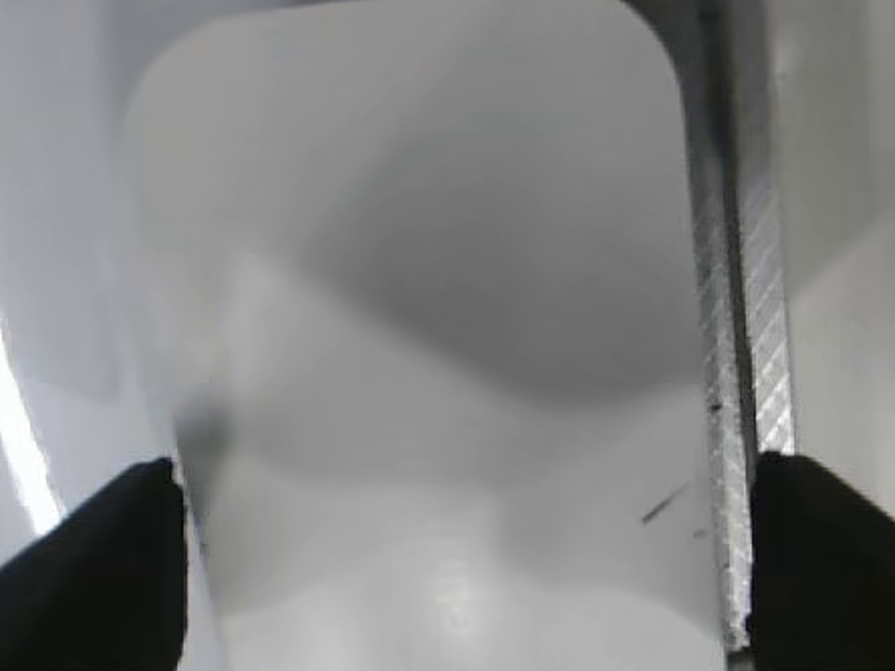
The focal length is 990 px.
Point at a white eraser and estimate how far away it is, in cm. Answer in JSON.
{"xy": [430, 271], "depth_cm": 10.8}
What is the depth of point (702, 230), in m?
0.13
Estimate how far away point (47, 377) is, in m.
0.15
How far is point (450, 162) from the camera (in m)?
0.11
